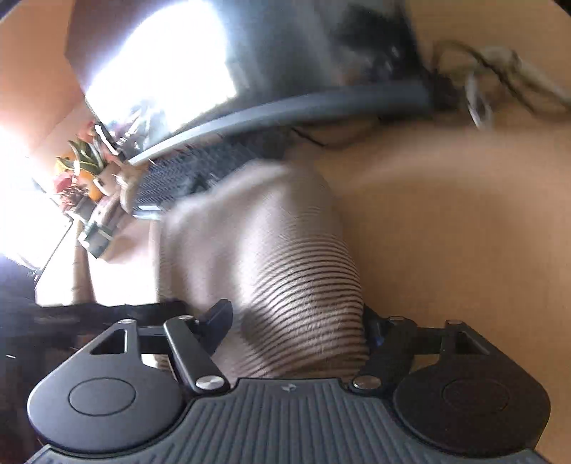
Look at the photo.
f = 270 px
Question: Give an estimate of the distance between pixel x=494, y=243 and pixel x=422, y=180. Give it in metres. Roughly is fine.
Answer: 0.09 m

Question: Could you work out the distance between pixel x=110, y=85 and pixel x=146, y=147 in metres? Roughly is fine.
Answer: 0.16 m

Question: Tell me the distance between the camera and pixel x=146, y=147. Give it in metres. Roughly is fine.
Answer: 0.46 m

Question: Which is the more distant of pixel x=128, y=290 and pixel x=422, y=180?
Answer: Pixel x=128, y=290

Question: Give me the range from the camera to pixel x=494, y=243. Give it in metres. Roughly is fine.
Answer: 0.15 m

Question: What's nearer the camera in this picture, pixel x=110, y=85 or pixel x=201, y=323?
Answer: Pixel x=201, y=323

